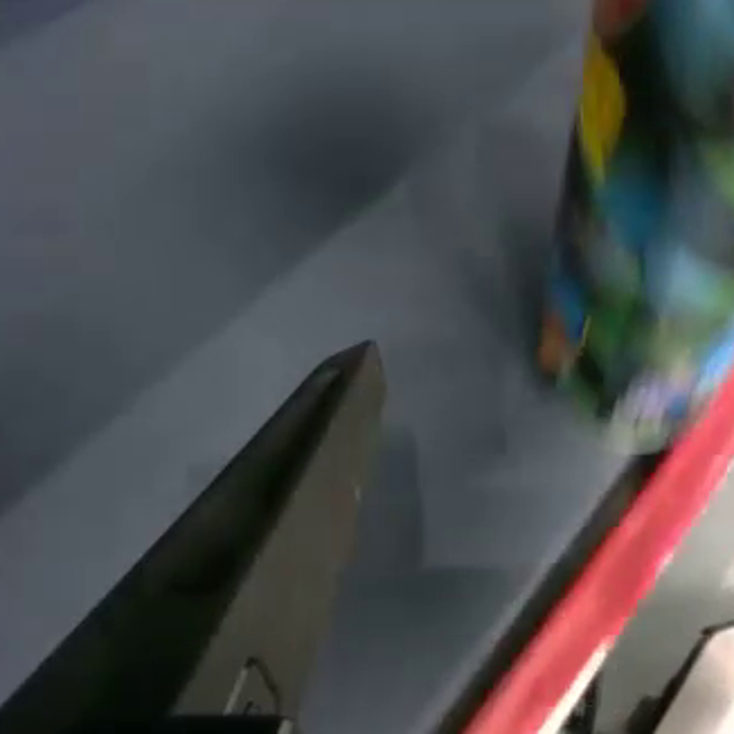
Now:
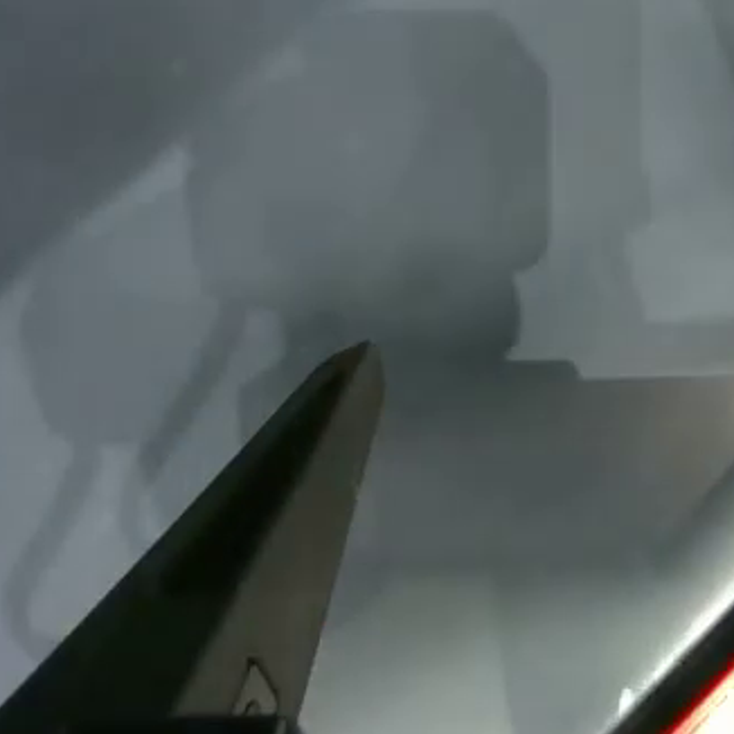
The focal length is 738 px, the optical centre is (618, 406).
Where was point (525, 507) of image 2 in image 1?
[384, 548]
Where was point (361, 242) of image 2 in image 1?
[274, 408]
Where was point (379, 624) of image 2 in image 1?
hidden
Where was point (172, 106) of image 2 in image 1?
[160, 351]
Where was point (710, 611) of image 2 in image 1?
[512, 596]
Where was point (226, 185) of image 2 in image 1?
[191, 388]
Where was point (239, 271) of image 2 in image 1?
[199, 434]
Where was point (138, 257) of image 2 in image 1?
[135, 434]
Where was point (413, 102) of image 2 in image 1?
[303, 332]
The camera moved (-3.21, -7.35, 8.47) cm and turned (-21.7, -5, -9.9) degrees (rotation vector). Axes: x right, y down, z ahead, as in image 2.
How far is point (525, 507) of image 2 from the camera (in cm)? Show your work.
Same point in image 1: (384, 548)
Lens distortion: small
With the camera's turn undone = (384, 548) rotated by (21.7, 5, 9.9) degrees = (455, 230)
Shift in y = 230 - 507 = -277 px
Pixels from centre = 230 - 406 = -176 px
Depth = (focal length * move down - pixels from centre * move ahead) / shift = (738 * (-7.35) - (-176) * 8.47) / (-277) = (-5424.3 - (-1490.72)) / (-277) = -3933.58 / (-277) = 14.2 cm
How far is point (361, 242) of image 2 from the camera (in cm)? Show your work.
Same point in image 1: (274, 408)
Lens distortion: small
With the camera's turn undone = (274, 408) rotated by (21.7, 5, 9.9) degrees = (353, 62)
Shift in y = 62 - 242 = -180 px
Pixels from centre = 62 - 406 = -344 px
Depth = (focal length * move down - pixels from centre * move ahead) / shift = (738 * (-7.35) - (-344) * 8.47) / (-180) = (-5424.3 - (-2913.68)) / (-180) = -2510.62 / (-180) = 13.9 cm
